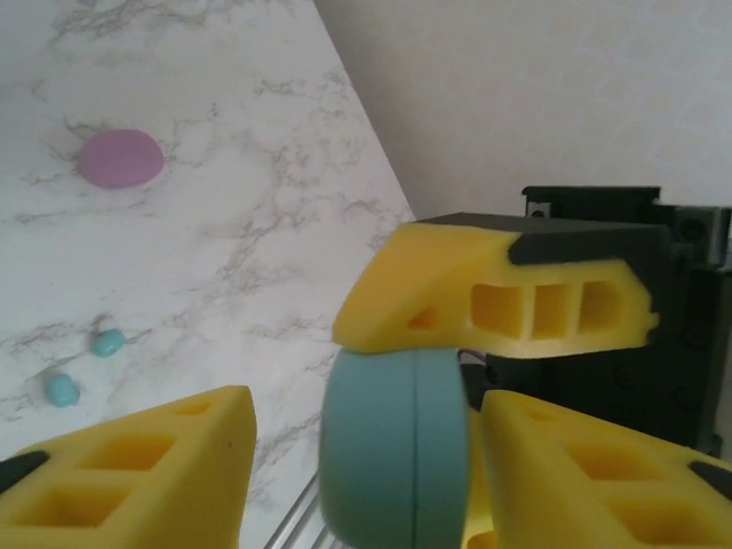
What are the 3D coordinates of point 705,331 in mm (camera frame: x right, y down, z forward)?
(80, 14, 104)

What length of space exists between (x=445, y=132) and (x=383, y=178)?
0.427 feet

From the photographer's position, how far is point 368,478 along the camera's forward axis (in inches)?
2.88

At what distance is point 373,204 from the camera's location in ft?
2.042

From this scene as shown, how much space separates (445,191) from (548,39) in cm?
25.7

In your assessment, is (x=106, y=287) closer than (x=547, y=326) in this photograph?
No

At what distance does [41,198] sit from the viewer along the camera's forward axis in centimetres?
30.6

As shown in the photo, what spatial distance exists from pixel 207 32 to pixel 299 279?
0.272 m

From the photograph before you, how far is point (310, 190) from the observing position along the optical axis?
1.723 feet

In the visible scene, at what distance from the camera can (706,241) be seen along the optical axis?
11.0cm

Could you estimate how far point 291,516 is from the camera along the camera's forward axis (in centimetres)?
40.3

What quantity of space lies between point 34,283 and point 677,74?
2.236ft

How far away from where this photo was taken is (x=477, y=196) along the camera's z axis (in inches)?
28.10

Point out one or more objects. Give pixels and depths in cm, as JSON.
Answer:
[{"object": "pink rounded case", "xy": [120, 158], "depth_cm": 32.9}, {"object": "teal charging case", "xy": [395, 446], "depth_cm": 7.3}]

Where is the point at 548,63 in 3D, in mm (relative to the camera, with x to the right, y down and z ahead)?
(243, -277, 583)

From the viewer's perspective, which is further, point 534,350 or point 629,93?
point 629,93

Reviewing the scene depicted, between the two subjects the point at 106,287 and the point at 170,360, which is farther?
the point at 170,360

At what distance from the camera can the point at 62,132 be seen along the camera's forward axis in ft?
1.071
